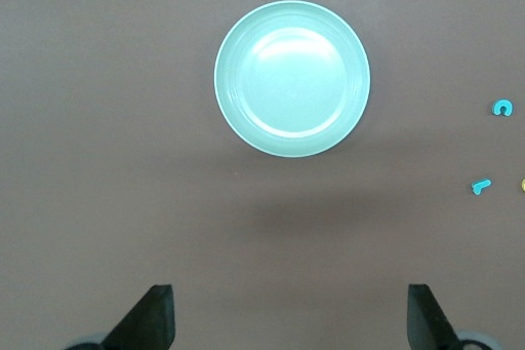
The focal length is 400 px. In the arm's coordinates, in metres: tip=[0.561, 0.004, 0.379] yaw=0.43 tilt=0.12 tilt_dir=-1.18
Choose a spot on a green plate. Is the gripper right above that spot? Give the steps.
Green plate: at (291, 76)
Spot straight below the gripper: (310, 130)
Offset right in the image: about -0.023 m
Offset up in the image: about 0.071 m
Image right, in the arm's axes = (cos(yaw), sin(yaw)) = (cos(0.43), sin(0.43)) = (0.909, 0.417)
Image up, in the arm's axes = (-sin(yaw), cos(yaw)) = (-0.417, 0.909)
Move = offset right * image right + offset up * image up = -0.023 * (0.909, 0.417) + 0.071 * (-0.417, 0.909) = (-0.051, 0.055) m
Goal = tip + move = (0.561, 0.004) + (-0.051, 0.055) = (0.510, 0.059) m
Distance to move = sqrt((-0.051)^2 + 0.055^2) = 0.075 m
Lined up (within 0.02 m)? 0.075 >= 0.02, so no
